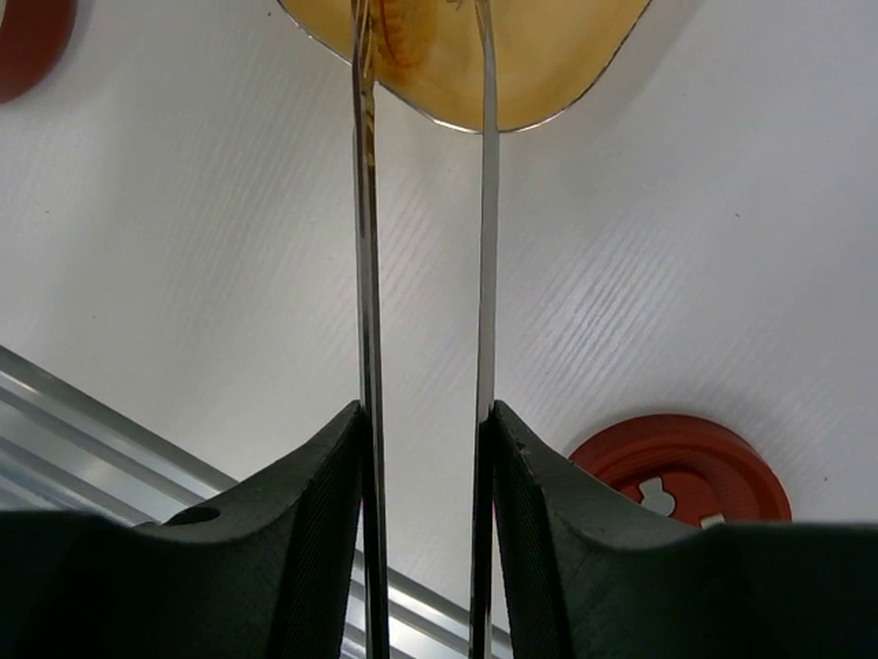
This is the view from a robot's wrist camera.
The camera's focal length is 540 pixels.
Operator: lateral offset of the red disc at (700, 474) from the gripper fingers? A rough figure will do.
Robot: Right by 13 cm.
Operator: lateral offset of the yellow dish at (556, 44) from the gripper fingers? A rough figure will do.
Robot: Right by 5 cm.
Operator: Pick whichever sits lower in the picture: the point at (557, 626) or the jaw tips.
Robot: The point at (557, 626).
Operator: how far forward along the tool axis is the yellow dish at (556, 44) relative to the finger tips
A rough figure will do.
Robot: 14 cm.
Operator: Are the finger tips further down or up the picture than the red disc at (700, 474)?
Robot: Up.
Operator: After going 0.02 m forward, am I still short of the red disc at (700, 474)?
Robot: Yes.
